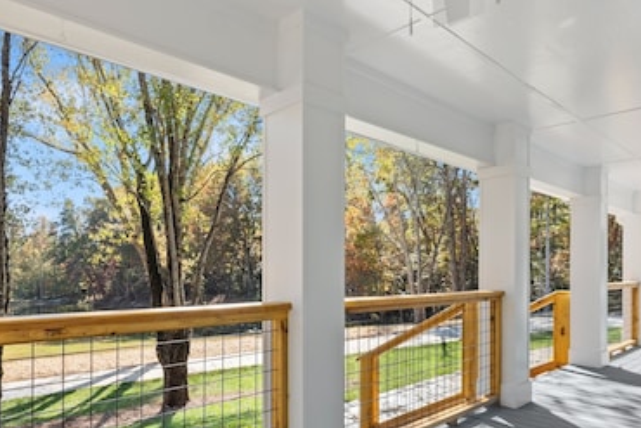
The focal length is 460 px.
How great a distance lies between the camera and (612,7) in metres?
2.52

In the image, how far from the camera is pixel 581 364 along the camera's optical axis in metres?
5.72

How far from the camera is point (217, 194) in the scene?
5.71 metres

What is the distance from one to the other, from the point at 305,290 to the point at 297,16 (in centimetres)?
139

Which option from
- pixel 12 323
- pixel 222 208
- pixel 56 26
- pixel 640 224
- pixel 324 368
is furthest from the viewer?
pixel 640 224

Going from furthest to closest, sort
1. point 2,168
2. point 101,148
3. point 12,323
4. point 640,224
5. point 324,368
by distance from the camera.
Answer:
point 640,224 → point 101,148 → point 2,168 → point 324,368 → point 12,323

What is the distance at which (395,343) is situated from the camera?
134 inches

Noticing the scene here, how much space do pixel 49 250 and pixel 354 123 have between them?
365 centimetres

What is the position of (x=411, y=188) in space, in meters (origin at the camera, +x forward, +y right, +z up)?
(10.44, 1.90, 0.50)

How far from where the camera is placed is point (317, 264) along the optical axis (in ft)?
7.80

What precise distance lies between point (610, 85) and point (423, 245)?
767cm

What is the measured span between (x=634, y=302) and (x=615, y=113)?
464 centimetres

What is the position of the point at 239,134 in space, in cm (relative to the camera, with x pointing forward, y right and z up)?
(558, -100, 92)

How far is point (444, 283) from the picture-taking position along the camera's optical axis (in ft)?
41.5

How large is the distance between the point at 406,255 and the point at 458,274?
4.23ft

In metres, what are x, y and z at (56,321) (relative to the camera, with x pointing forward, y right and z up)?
(1.49, -0.94, -0.38)

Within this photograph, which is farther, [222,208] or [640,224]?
[640,224]

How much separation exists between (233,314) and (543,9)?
6.89 ft

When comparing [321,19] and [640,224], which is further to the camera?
[640,224]

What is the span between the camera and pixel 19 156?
13.3ft

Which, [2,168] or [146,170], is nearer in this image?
[2,168]

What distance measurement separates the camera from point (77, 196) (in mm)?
4753

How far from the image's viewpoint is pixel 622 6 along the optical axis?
2.51m
